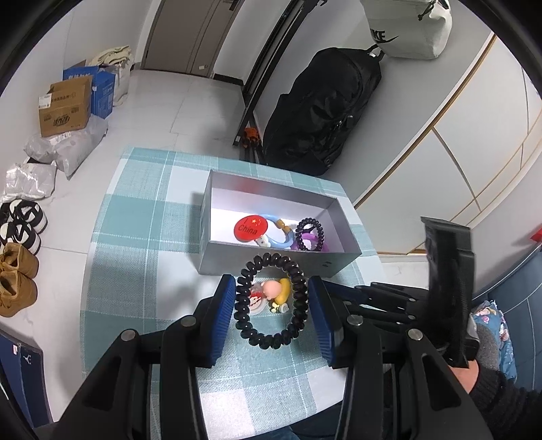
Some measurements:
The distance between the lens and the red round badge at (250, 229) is 253 millimeters.
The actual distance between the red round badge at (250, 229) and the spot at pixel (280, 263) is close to 133 millimeters.
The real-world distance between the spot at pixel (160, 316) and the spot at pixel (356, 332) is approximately 170 millimeters.
